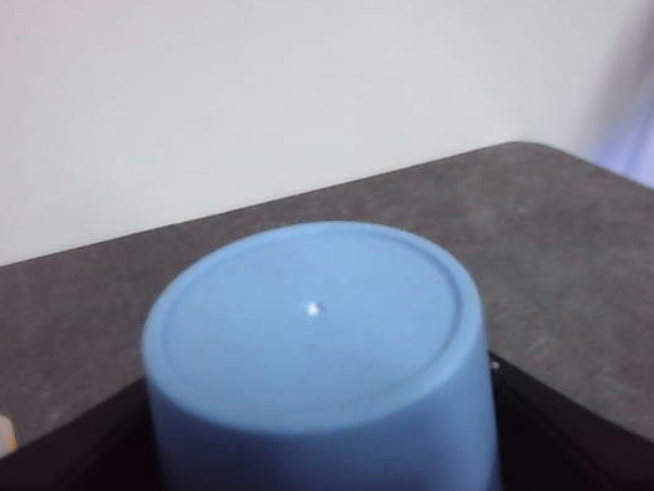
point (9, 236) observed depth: 55.4 cm
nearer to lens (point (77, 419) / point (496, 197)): point (77, 419)
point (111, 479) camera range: 9.2 cm
